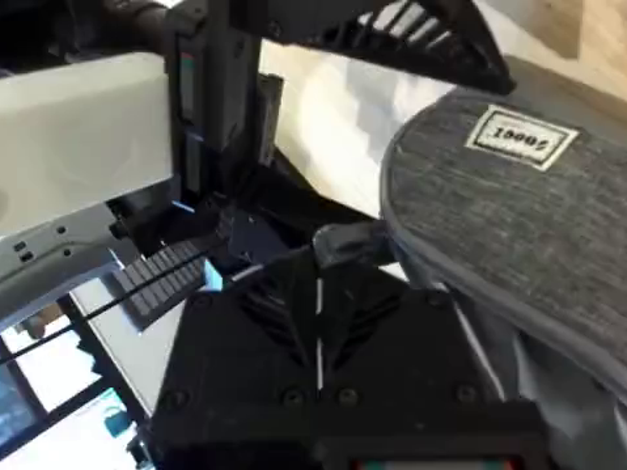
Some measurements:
Which one is less deep in the scene, pixel 88,392 or pixel 93,207?
(A) pixel 93,207
(B) pixel 88,392
Answer:
(A)
